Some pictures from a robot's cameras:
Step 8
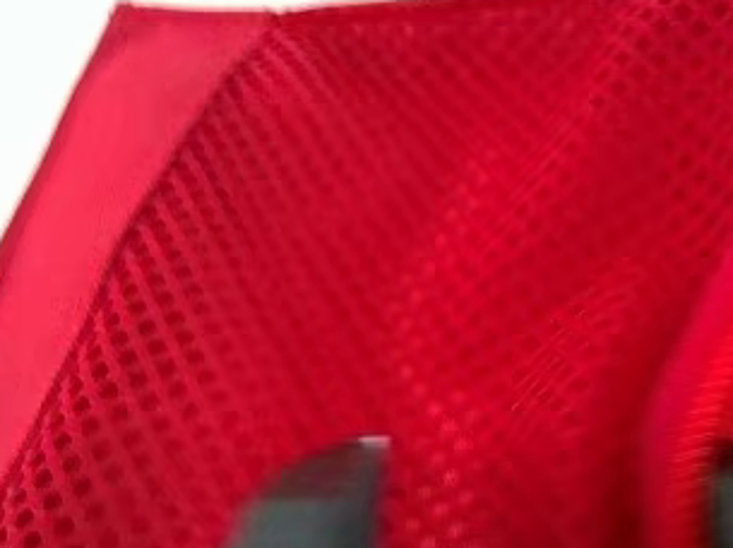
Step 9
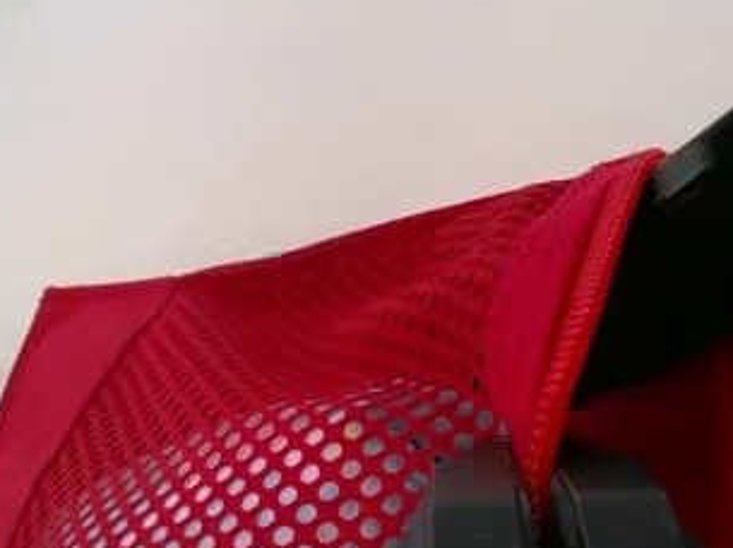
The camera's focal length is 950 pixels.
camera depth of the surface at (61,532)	14.8 cm
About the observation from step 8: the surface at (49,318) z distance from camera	13.5 cm
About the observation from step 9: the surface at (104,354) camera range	19.1 cm
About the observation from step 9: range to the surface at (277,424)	13.5 cm
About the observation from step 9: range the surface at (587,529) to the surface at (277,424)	7.3 cm
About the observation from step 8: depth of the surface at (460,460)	10.3 cm
